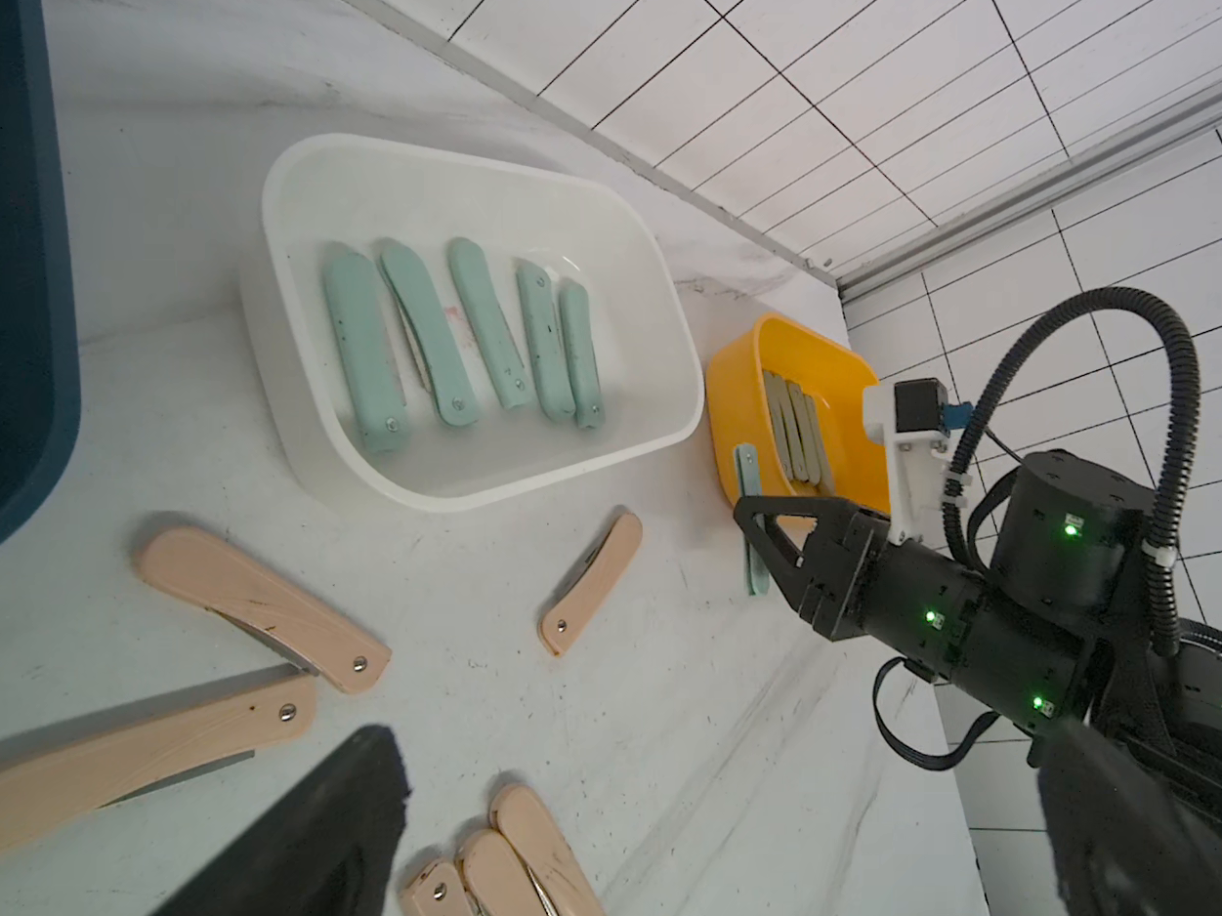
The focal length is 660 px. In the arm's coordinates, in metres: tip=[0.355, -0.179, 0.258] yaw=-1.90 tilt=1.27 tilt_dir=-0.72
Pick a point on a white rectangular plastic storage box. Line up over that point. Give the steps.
White rectangular plastic storage box: pixel (352, 188)
Where the gripper would land: (146, 822)
Offset right in the picture ~ -0.028 m (as if seen from straight overhead; perspective puts the point's pixel right of the landing spot)
Offset up in the picture ~ 0.242 m
Picture right, in the arm's axes = (cos(yaw), sin(yaw)) = (cos(-1.90), sin(-1.90)) = (-0.323, -0.946)
Picture up, in the arm's axes = (-sin(yaw), cos(yaw)) = (0.946, -0.323)
Move = offset right * picture right + offset up * picture up = -0.028 * (-0.323, -0.946) + 0.242 * (0.946, -0.323) = (0.238, -0.052) m
New position = tip + move = (0.355, -0.179) + (0.238, -0.052) = (0.593, -0.231) m
Length of the move = sqrt(0.238**2 + (-0.052)**2) = 0.244 m
Lined up before moving (within 0.02 m)? 0.244 >= 0.02, so no
